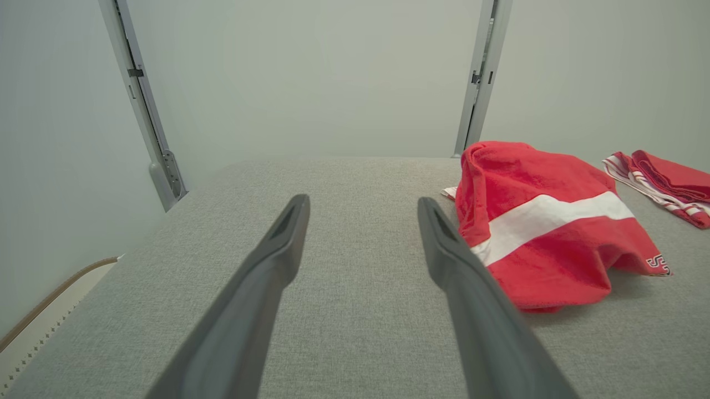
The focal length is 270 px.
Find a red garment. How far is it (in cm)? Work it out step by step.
Position in the image: (543, 222)
Edge pixels: (494, 141), (597, 301)
Span in pixels = sqrt((597 - 494)^2 + (301 - 141)^2) = 190 px
Actual span ≈ 17.2 cm
Distance from the camera = focal length * actual span / span in pixels = 270 * 17.2 / 190 = 24.4 cm
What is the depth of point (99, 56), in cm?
59.9
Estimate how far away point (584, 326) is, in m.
0.230
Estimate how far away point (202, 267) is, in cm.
28.6
